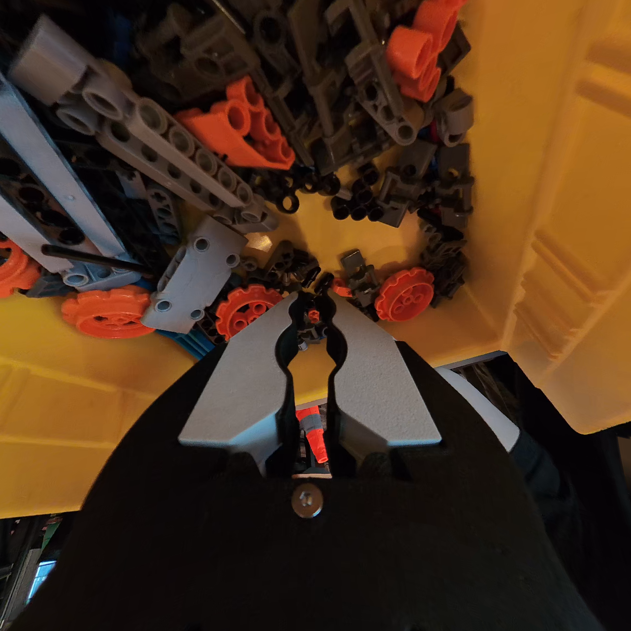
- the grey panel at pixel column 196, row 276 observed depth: 11.8 centimetres
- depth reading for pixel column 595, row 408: 10.0 centimetres
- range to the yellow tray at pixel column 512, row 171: 8.0 centimetres
